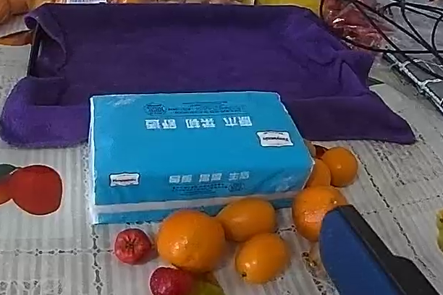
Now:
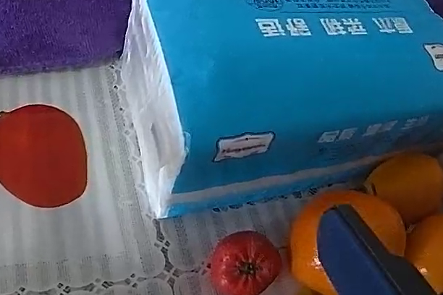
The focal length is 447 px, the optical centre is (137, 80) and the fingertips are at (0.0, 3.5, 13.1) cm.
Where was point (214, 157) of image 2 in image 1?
[110, 184]
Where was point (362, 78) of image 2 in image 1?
[200, 150]
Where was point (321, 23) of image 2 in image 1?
[185, 121]
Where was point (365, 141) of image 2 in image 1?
[204, 185]
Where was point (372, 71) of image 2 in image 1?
[210, 146]
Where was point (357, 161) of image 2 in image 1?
[211, 199]
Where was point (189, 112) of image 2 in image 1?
[98, 162]
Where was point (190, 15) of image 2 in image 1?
[111, 117]
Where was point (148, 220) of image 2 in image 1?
[88, 224]
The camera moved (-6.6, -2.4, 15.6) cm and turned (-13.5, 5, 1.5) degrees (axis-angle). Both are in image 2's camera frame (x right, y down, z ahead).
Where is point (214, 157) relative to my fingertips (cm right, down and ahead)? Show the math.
Same point in image 1: (110, 184)
Lens distortion: small
With the camera's turn undone = (110, 184) rotated by (13.5, -5, -1.5) degrees = (73, 78)
Shift in x = 73 - 214 = -141 px
Pixels from centre = 73 - 137 = -64 px
Depth = (focal length * move right - pixels from centre * move ahead) / shift = (447 * (-6.6) - (-64) * 15.6) / (-141) = (-2950.2 - (-998.4)) / (-141) = -1951.8 / (-141) = 13.8 cm
Right of the camera = (x - centre x) * depth / focal length = (214 - 137) * 13.8 / 447 = 2.4 cm
Down from the camera = (y - centre y) * depth / focal length = (157 - 80) * 13.8 / 447 = 2.4 cm
Offset = (right, down, depth) - fingertips = (2.4, 2.4, 13.8) - (0.0, 3.5, 13.1) = (2.4, -1.1, 0.7) cm
Between the fingers? maybe
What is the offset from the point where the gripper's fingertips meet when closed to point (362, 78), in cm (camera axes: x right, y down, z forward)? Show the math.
Same point in image 1: (200, 150)
Lens distortion: too large to triangulate
Depth by eye ≈ 14.9 cm
Right of the camera ≈ 8.2 cm
Down from the camera ≈ -0.1 cm
Offset = (right, down, depth) - fingertips = (8.2, -0.1, 14.9) - (0.0, 3.5, 13.1) = (8.2, -3.6, 1.8) cm
Between the fingers? no
